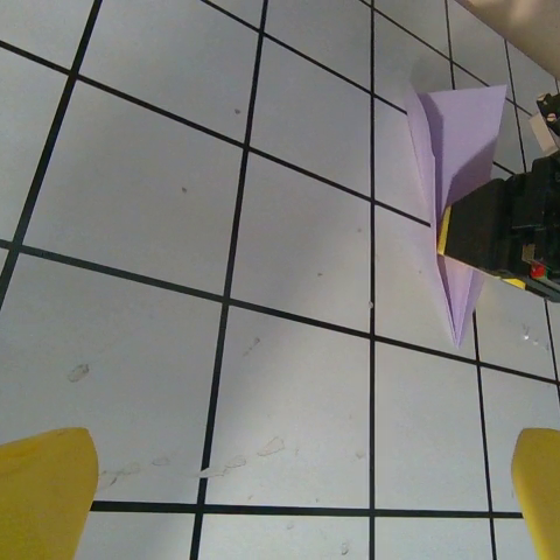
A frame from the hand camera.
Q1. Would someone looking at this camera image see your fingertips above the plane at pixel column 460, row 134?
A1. No.

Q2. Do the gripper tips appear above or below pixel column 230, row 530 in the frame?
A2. The gripper tips appear above pixel column 230, row 530 in the frame.

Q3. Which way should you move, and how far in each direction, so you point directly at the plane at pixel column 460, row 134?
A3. That's 13.2 cm right and 1.3 cm up.

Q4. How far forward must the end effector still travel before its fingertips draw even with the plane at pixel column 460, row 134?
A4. Around 32.6 cm forward.

